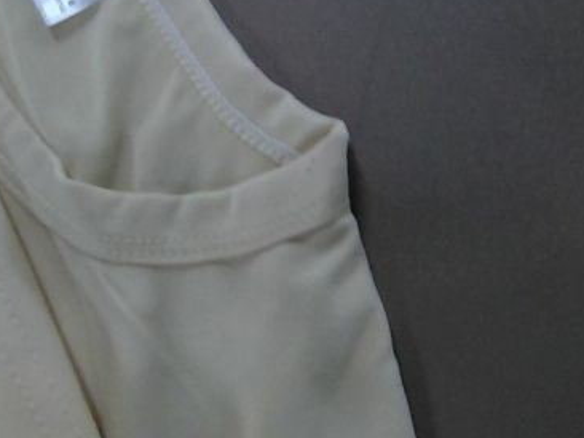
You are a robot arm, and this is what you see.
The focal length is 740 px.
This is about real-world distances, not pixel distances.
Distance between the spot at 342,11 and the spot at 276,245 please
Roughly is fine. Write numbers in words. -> Six centimetres.
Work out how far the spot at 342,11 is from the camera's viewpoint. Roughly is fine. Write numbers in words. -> Eighteen centimetres.
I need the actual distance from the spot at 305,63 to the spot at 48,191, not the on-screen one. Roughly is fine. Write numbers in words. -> Eight centimetres.
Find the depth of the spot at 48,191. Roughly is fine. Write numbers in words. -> Nineteen centimetres.
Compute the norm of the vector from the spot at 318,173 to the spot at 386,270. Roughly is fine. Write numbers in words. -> Three centimetres.
